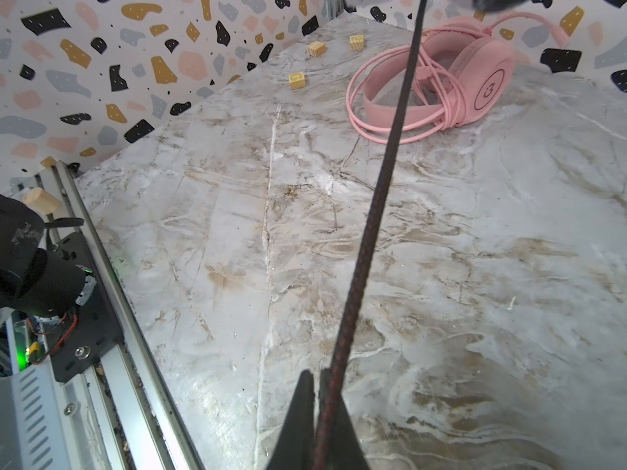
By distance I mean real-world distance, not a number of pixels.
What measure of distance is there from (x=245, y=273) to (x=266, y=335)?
0.255 ft

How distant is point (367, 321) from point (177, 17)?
62.7 cm

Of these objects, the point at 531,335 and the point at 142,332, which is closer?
the point at 531,335

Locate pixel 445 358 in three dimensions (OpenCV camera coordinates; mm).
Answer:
(126, 110, 251)

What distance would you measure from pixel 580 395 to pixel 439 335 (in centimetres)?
11.4

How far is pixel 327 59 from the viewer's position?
1.850ft

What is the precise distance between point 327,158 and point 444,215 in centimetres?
18.8

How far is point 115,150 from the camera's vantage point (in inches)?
22.21

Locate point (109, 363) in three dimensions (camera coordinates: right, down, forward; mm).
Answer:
(-226, 134, 298)

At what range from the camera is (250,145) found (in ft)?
1.486

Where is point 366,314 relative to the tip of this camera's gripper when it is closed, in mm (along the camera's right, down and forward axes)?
(56, 30, 188)

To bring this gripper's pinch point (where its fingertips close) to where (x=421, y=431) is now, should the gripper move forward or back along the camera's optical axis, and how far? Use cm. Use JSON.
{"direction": "forward", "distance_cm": 13.2}

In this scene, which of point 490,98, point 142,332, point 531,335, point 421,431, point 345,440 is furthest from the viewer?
point 490,98

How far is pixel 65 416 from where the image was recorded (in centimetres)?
27.4

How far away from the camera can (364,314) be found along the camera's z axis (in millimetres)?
283

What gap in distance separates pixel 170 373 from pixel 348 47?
0.640 metres

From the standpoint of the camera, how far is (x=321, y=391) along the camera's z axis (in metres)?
0.087

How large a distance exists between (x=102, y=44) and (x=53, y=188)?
0.254m

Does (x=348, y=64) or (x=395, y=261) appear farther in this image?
(x=348, y=64)

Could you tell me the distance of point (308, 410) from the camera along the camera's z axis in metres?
0.074

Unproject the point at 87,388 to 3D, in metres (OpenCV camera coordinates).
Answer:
(-0.242, 0.154, 0.288)

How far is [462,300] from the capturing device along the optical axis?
275mm

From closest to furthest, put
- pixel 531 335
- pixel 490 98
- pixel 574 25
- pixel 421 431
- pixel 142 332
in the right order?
pixel 421 431 < pixel 531 335 < pixel 142 332 < pixel 490 98 < pixel 574 25

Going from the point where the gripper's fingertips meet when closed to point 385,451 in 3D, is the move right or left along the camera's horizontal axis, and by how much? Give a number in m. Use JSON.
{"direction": "right", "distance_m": 0.061}

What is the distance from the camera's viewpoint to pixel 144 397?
280 millimetres

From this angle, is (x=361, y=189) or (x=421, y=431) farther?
(x=361, y=189)

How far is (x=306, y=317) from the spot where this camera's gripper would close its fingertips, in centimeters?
20.0
